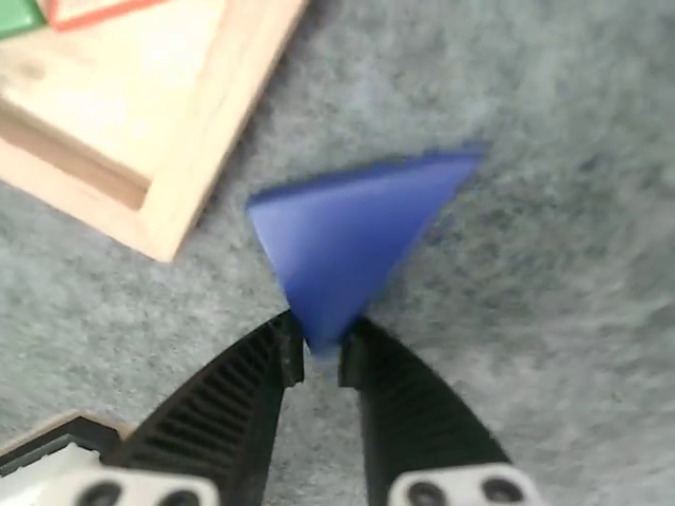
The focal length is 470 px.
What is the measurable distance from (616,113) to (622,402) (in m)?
0.08

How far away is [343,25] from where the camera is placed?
87mm

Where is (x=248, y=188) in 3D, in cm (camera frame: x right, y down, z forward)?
(-2.2, -1.5, 10.6)

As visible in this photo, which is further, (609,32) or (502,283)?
(502,283)

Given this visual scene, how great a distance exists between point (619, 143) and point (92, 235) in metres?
0.12

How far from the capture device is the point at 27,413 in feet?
0.51

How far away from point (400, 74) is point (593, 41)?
0.03m

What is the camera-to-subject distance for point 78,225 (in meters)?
0.12

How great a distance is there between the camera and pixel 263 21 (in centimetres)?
7.9

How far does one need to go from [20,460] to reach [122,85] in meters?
0.13

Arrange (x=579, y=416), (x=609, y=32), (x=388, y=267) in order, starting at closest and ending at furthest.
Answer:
(x=609, y=32)
(x=388, y=267)
(x=579, y=416)

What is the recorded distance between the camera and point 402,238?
100 mm

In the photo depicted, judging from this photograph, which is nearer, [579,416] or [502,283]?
[502,283]

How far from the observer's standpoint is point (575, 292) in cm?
11.1

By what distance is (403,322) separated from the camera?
4.71 inches

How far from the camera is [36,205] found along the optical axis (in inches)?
4.45

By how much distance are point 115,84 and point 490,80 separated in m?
0.07

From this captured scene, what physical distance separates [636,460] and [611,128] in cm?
10.3

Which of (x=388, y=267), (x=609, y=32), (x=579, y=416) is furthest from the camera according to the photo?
(x=579, y=416)

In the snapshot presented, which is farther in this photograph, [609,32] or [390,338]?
[390,338]

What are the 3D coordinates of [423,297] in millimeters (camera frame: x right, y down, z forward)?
(18, 11, 115)

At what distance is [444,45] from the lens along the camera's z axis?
8.7cm

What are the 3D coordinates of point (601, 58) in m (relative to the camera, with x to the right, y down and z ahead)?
(0.045, -0.035, 0.085)
